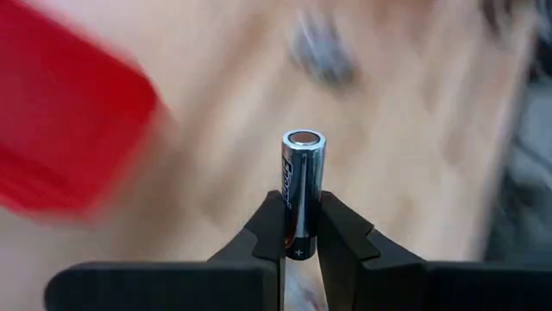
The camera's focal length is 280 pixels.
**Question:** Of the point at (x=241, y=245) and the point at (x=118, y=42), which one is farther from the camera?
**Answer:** The point at (x=118, y=42).

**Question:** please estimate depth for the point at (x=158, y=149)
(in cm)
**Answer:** Approximately 27.0 cm.

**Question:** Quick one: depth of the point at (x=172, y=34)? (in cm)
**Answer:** Approximately 30.6 cm.

